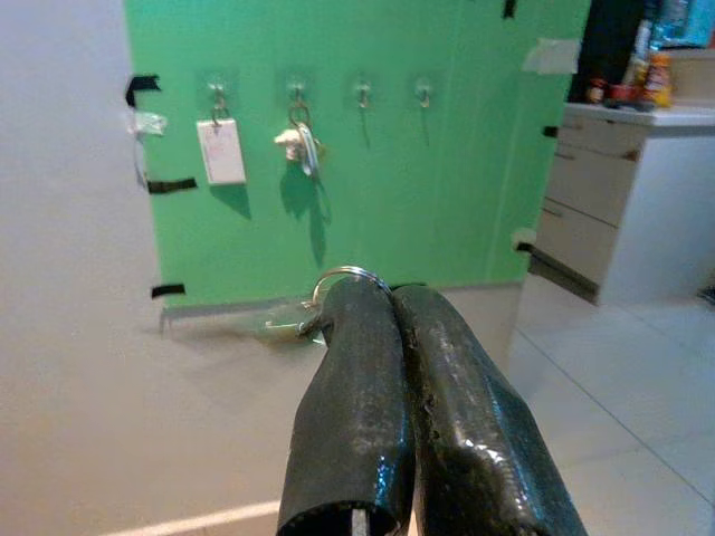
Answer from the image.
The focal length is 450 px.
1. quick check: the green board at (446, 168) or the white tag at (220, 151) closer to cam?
The white tag, I think.
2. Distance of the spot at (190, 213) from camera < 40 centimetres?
No
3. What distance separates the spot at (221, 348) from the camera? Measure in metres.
The depth is 0.674 metres.
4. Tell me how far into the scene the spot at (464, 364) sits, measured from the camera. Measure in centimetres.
The camera is 6.5 centimetres from the spot at (464, 364).
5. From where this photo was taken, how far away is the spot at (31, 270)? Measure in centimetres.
Approximately 56.8 centimetres.
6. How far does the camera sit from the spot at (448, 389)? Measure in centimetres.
6.1 centimetres, roughly.
